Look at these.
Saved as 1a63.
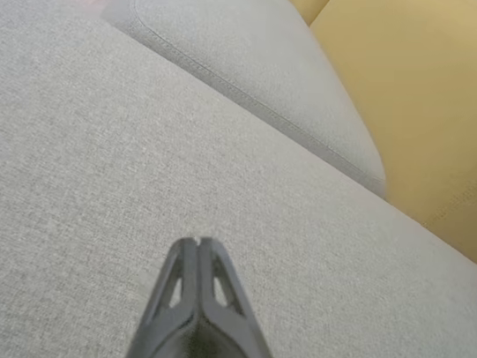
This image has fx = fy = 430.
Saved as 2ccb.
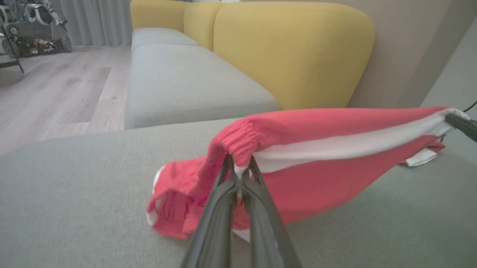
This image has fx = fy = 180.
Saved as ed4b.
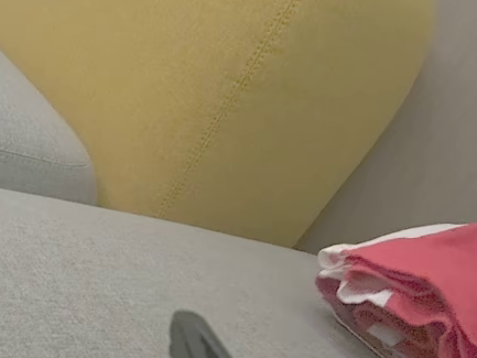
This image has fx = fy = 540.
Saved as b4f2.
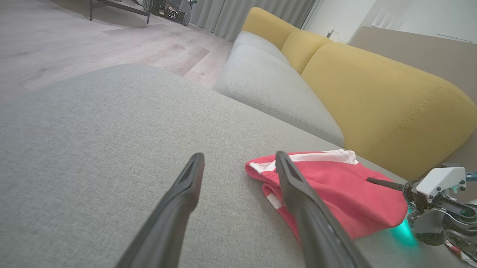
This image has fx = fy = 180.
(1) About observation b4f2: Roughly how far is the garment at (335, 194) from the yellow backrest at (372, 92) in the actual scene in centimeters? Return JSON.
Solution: {"estimate_cm": 71.9}
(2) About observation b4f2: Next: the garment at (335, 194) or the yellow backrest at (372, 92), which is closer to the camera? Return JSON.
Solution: {"estimate": "garment"}
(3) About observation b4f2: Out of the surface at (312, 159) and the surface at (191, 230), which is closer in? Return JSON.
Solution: {"estimate": "surface at (191, 230)"}
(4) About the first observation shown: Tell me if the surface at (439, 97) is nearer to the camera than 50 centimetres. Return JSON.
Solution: {"estimate": false}
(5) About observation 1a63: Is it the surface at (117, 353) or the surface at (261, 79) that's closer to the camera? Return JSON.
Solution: {"estimate": "surface at (117, 353)"}
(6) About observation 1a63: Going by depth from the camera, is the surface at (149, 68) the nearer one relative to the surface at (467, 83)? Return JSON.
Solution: {"estimate": true}
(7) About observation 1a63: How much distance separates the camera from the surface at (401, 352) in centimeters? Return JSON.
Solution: {"estimate_cm": 30.2}
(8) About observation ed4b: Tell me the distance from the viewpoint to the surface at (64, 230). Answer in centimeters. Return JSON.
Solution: {"estimate_cm": 31.0}
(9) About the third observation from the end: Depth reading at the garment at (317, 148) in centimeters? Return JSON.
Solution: {"estimate_cm": 13.0}
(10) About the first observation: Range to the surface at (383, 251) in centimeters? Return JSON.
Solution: {"estimate_cm": 40.0}
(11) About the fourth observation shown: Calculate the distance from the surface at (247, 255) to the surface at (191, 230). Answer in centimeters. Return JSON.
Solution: {"estimate_cm": 6.2}
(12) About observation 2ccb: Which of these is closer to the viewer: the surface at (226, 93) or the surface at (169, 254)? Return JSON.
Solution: {"estimate": "surface at (169, 254)"}
